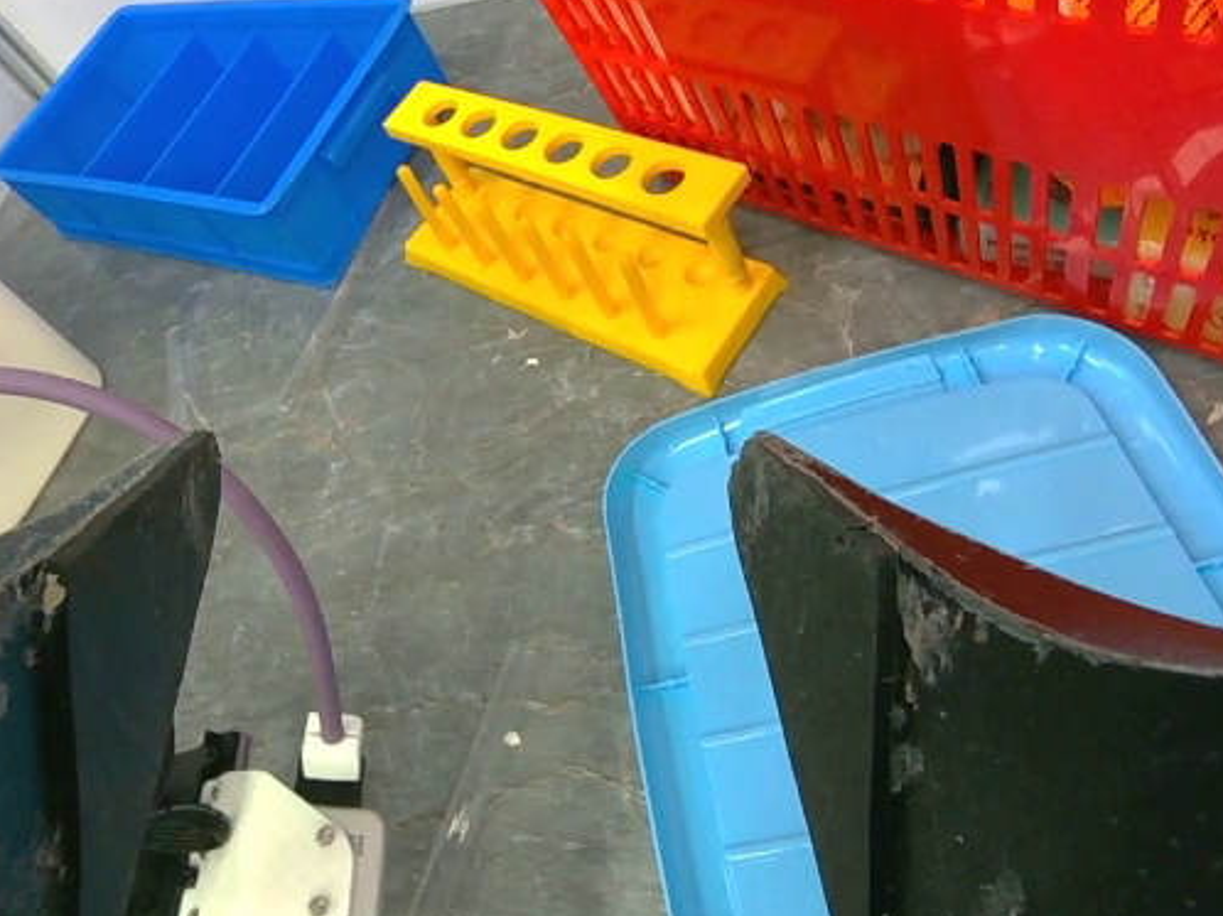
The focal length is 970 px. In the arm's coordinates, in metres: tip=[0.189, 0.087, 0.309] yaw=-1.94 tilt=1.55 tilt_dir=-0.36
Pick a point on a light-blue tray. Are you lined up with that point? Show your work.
Light-blue tray: pixel (1037, 435)
Going straight down, the gripper lands at: (805, 823)
Offset right in the picture ≈ 0.127 m
Offset up in the picture ≈ 0.136 m
Picture right, in the arm's axes = (cos(yaw), sin(yaw)) = (cos(-1.94), sin(-1.94)) = (-0.361, -0.933)
Picture up, in the arm's axes = (-sin(yaw), cos(yaw)) = (0.933, -0.361)
Move = offset right × picture right + offset up × picture up = 0.127 × (-0.361, -0.933) + 0.136 × (0.933, -0.361) = (0.081, -0.168) m
Goal = tip + move = (0.189, 0.087) + (0.081, -0.168) = (0.270, -0.081) m
Length of the move = √(0.081² + (-0.168)²) = 0.187 m
Lined up (within 0.02 m)? 0.187 ≥ 0.02, so no
